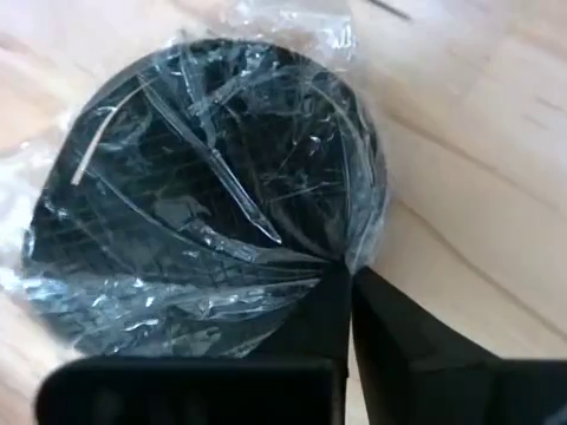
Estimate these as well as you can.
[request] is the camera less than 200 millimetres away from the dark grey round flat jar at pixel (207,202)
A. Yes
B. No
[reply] A.
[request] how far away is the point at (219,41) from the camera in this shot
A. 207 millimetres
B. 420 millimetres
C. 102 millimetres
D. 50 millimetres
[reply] C.
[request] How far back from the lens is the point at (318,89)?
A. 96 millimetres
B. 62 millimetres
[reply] A.
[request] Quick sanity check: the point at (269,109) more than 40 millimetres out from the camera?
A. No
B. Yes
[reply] B.
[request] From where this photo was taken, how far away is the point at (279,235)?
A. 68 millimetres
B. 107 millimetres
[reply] B.
